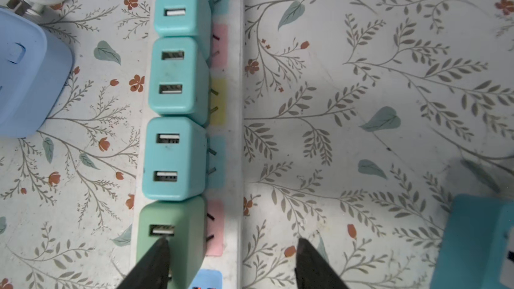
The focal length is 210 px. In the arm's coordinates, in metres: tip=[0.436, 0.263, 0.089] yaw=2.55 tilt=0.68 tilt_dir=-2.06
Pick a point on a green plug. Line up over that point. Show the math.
Green plug: pixel (178, 217)
Spot straight below the gripper: (236, 226)
Error right in the image ≈ -0.025 m
Error up in the image ≈ 0.012 m
Image right, in the arm's axes = (cos(yaw), sin(yaw)) = (cos(2.55), sin(2.55)) = (-0.830, 0.558)
Image up, in the arm's axes = (-sin(yaw), cos(yaw)) = (-0.558, -0.830)
Move = error right × image right + error up × image up = -0.025 × (-0.830, 0.558) + 0.012 × (-0.558, -0.830) = (0.014, -0.024) m
Goal = tip + move = (0.436, 0.263) + (0.014, -0.024) = (0.450, 0.239) m
Length of the move = √(0.014² + (-0.024)²) = 0.028 m
Lined up before the move (within 0.02 m)? 0.028 ≥ 0.02, so no
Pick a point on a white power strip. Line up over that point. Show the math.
White power strip: pixel (234, 118)
Spot straight below the gripper: (236, 226)
Error right in the image ≈ 0.000 m
Error up in the image ≈ 0.070 m
Image right, in the arm's axes = (cos(yaw), sin(yaw)) = (cos(2.55), sin(2.55)) = (-0.830, 0.558)
Image up, in the arm's axes = (-sin(yaw), cos(yaw)) = (-0.558, -0.830)
Move = error right × image right + error up × image up = 0.000 × (-0.830, 0.558) + 0.070 × (-0.558, -0.830) = (-0.039, -0.058) m
Goal = tip + move = (0.436, 0.263) + (-0.039, -0.058) = (0.397, 0.205) m
Length of the move = √((-0.039)² + (-0.058)²) = 0.070 m
Lined up before the move (within 0.02 m)? 0.070 ≥ 0.02, so no
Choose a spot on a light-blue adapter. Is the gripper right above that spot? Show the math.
Light-blue adapter: pixel (472, 255)
Spot straight below the gripper: (236, 226)
Error right in the image ≈ 0.154 m
Error up in the image ≈ -0.017 m
Image right, in the arm's axes = (cos(yaw), sin(yaw)) = (cos(2.55), sin(2.55)) = (-0.830, 0.558)
Image up, in the arm's axes = (-sin(yaw), cos(yaw)) = (-0.558, -0.830)
Move = error right × image right + error up × image up = 0.154 × (-0.830, 0.558) + (-0.017) × (-0.558, -0.830) = (-0.118, 0.100) m
Goal = tip + move = (0.436, 0.263) + (-0.118, 0.100) = (0.318, 0.363) m
Length of the move = √((-0.118)² + 0.100²) = 0.155 m
Lined up (within 0.02 m)? 0.155 ≥ 0.02, so no
